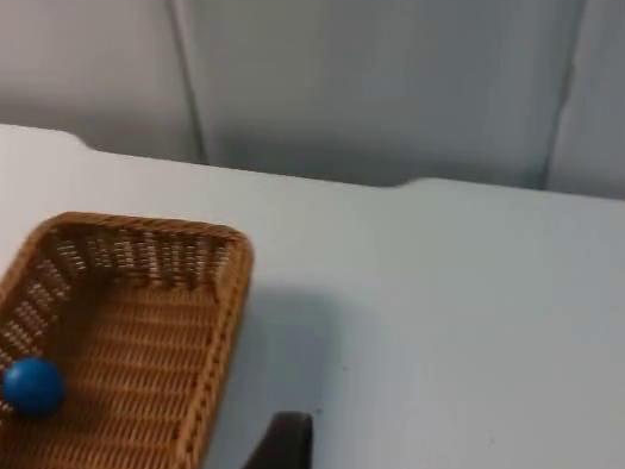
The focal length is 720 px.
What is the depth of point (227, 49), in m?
0.775
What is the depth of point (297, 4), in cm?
72.5
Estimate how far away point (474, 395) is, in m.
0.601
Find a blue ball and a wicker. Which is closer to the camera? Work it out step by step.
Blue ball: pixel (31, 385), depth ≈ 52.6 cm
Wicker: pixel (130, 301), depth ≈ 63.9 cm
Compare the depths: 52.6 < 63.9
Answer: blue ball
